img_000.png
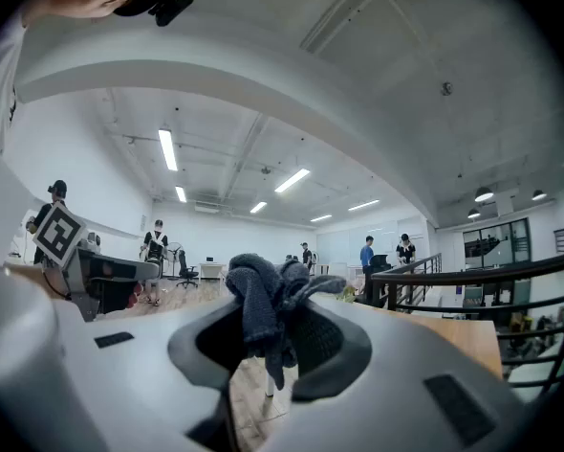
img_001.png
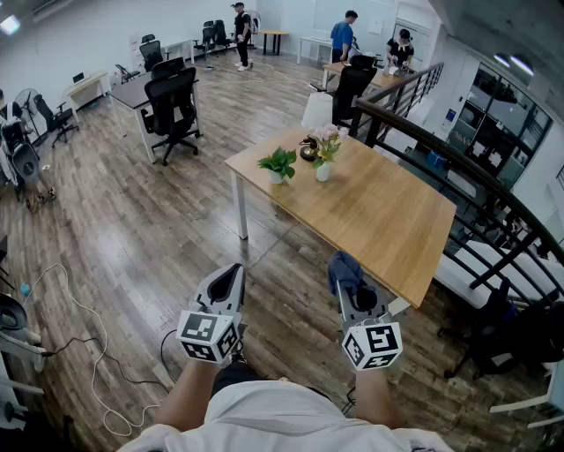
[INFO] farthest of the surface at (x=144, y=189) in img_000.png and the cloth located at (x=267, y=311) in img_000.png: the surface at (x=144, y=189) in img_000.png
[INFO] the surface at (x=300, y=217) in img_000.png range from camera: 6.30m
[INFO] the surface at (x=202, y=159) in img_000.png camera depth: 3.02m
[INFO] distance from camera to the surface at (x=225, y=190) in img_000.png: 4.49m
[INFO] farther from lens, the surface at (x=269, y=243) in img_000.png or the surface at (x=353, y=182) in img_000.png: the surface at (x=269, y=243) in img_000.png
